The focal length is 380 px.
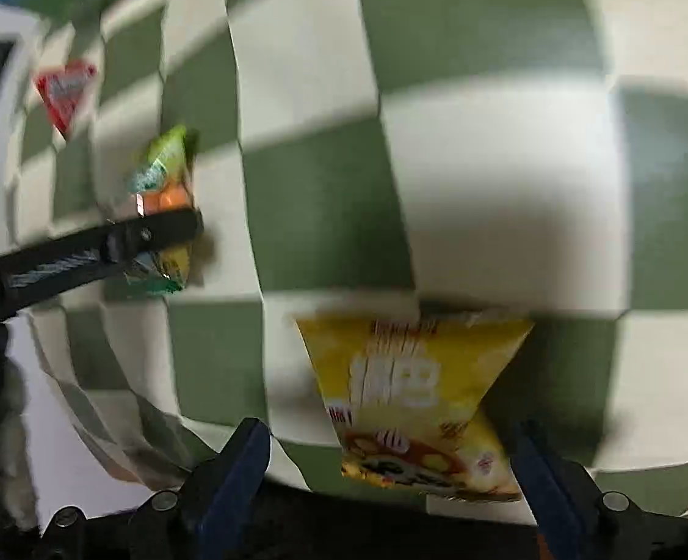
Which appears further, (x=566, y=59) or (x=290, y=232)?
(x=290, y=232)

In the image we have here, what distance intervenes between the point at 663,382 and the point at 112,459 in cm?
45.3

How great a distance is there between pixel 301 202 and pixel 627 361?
0.13m

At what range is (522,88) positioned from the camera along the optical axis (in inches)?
3.72

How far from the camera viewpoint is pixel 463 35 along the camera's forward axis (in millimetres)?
99

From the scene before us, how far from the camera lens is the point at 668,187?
78 millimetres

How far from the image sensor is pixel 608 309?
94 mm

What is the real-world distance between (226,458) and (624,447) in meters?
0.13

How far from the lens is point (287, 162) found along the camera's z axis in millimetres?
140

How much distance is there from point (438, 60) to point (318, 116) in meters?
0.05

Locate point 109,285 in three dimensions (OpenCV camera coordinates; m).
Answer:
(-0.165, -0.001, 0.228)

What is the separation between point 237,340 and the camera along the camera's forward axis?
0.18 m

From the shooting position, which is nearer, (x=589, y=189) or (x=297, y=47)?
(x=589, y=189)

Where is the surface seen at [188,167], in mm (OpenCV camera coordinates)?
(-78, -57, 171)

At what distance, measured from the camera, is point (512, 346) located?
10.0cm

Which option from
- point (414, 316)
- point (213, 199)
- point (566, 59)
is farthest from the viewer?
point (213, 199)

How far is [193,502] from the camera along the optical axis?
0.235 ft

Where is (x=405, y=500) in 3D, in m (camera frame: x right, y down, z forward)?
(0.027, 0.103, 0.154)

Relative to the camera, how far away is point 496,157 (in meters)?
0.10

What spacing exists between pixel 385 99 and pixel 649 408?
0.451ft

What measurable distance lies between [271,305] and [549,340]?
0.11 m

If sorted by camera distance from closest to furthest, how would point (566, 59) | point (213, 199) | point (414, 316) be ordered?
point (566, 59), point (414, 316), point (213, 199)

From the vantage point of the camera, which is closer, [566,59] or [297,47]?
[566,59]
